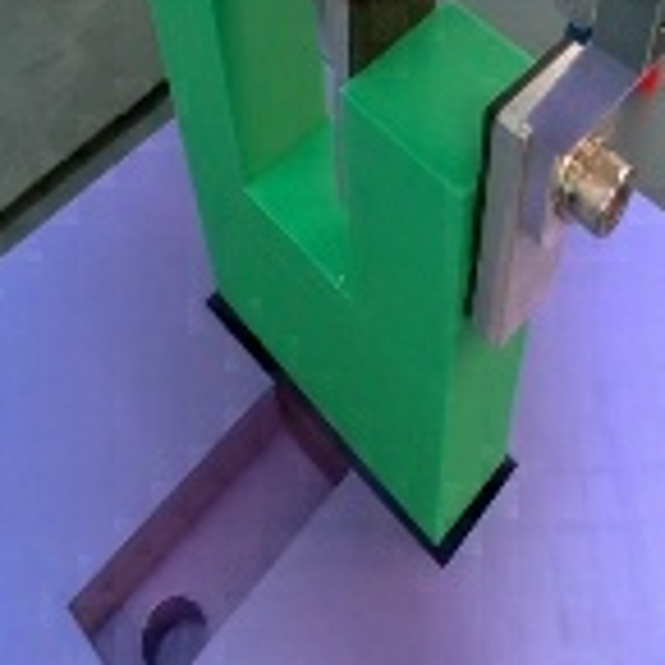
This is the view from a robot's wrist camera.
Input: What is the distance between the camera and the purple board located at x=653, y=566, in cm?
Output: 18.7 cm
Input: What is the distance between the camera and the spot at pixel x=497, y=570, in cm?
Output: 19.1 cm
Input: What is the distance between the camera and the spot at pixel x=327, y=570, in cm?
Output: 19.4 cm
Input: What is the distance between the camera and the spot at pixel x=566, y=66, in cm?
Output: 11.5 cm
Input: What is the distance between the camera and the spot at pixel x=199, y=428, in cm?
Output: 21.8 cm
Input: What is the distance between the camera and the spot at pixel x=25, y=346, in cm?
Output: 23.7 cm
